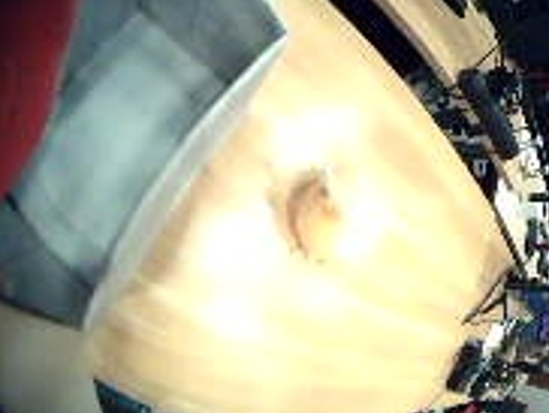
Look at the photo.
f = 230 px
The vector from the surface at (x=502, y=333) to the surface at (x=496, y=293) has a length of 14 inches.
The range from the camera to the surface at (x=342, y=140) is 14 inches.
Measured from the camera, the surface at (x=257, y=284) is 13 inches away.
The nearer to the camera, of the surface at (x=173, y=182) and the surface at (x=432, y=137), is the surface at (x=173, y=182).
